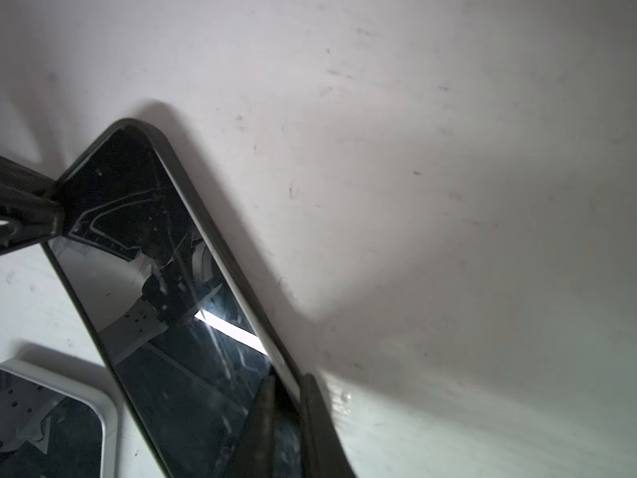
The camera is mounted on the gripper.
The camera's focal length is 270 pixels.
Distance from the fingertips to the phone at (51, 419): 12 centimetres.
